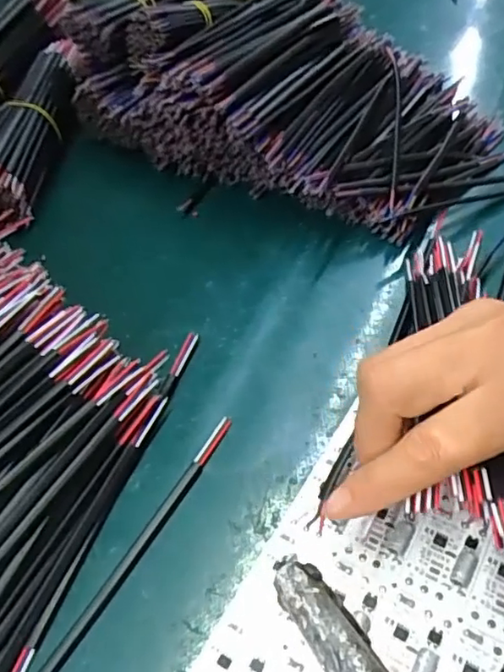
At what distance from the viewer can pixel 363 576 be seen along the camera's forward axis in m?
0.223

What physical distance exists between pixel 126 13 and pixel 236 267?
0.223 m

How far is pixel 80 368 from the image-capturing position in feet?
0.864

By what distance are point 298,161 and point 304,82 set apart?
0.053 metres

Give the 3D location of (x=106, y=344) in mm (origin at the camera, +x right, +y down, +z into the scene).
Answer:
(-66, 4, 270)

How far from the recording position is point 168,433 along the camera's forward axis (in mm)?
276

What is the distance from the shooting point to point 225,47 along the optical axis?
1.175 ft

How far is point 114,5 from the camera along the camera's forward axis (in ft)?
1.460

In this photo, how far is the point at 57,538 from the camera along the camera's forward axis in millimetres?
237

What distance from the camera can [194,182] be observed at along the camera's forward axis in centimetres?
40.8

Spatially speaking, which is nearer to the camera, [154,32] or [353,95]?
[353,95]

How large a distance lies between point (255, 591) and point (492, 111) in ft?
1.217

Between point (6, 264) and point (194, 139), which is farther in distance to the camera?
point (194, 139)

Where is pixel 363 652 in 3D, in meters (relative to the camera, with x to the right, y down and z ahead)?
(0.027, 0.077, 0.140)

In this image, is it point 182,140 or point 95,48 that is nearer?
point 182,140

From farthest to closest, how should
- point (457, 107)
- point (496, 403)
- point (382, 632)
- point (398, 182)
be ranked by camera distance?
point (457, 107), point (398, 182), point (382, 632), point (496, 403)

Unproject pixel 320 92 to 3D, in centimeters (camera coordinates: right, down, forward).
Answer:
(4.2, -14.9, 37.1)

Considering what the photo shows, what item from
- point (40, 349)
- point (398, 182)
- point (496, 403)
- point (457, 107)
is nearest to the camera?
point (496, 403)

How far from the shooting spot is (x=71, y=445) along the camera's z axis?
0.826 ft

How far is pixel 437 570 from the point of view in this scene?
22.2cm

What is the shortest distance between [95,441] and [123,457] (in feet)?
0.047

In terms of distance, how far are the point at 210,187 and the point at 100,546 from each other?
254mm

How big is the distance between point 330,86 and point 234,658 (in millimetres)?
325
